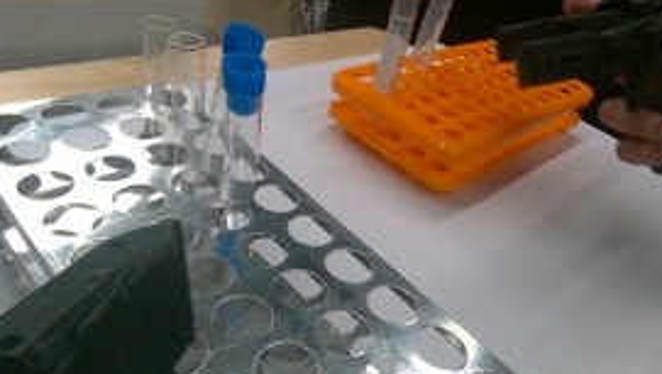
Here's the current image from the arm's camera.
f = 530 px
distance camera to point (81, 45)	80.3 inches
camera depth of point (587, 223)	15.3 inches
point (72, 13) / point (133, 213) distance	79.9 inches
nearest pick (point (72, 13), point (289, 360))	point (289, 360)
